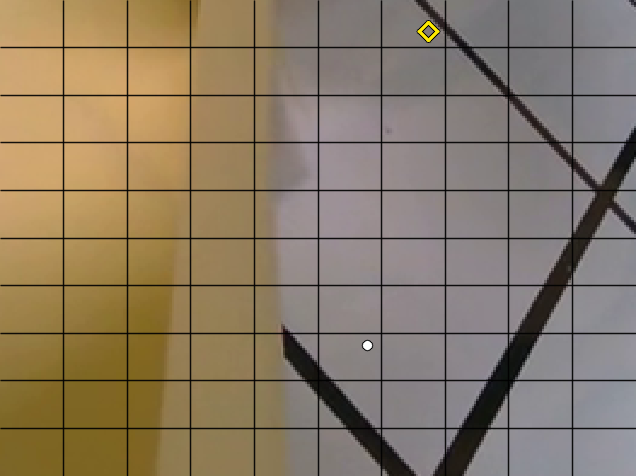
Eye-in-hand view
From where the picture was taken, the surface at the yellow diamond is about 0.202 m away.
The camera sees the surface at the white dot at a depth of 0.143 m.
